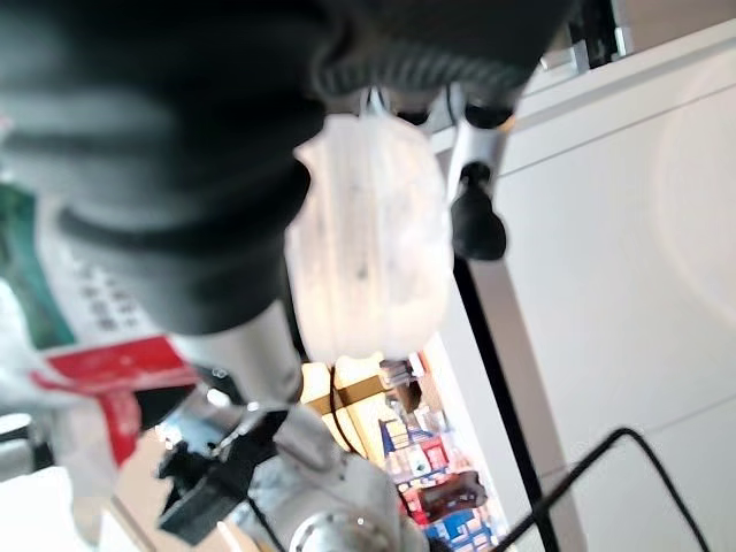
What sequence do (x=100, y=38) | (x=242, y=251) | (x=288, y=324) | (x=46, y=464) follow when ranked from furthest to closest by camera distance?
(x=46, y=464) → (x=288, y=324) → (x=242, y=251) → (x=100, y=38)

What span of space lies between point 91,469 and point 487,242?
0.478ft

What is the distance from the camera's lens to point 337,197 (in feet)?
0.29

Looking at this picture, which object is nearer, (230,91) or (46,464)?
(230,91)

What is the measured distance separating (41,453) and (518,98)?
8.71 inches

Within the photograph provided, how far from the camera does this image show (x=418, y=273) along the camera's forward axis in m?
0.10

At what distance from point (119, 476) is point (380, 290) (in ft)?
0.36

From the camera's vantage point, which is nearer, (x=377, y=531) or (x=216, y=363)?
(x=216, y=363)

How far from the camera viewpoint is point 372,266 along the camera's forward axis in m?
0.09

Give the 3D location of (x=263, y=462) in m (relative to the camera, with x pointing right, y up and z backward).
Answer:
(-0.046, -0.089, -0.191)

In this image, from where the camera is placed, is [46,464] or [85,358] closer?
[85,358]

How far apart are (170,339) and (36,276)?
0.102ft

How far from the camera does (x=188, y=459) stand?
18.2 cm

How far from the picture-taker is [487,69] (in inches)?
2.55

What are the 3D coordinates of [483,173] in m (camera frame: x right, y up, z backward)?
(0.045, 0.042, -0.125)

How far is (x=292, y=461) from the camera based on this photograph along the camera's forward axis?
0.645 feet

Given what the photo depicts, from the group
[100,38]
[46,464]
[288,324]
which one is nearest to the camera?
[100,38]

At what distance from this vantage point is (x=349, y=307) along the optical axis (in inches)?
3.75

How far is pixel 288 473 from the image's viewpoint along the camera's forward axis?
0.20m

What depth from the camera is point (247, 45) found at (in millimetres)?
43

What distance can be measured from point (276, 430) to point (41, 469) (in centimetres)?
10.0

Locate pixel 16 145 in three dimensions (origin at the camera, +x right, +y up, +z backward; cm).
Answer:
(-4.4, 1.9, -4.7)

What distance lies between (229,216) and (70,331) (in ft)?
0.19
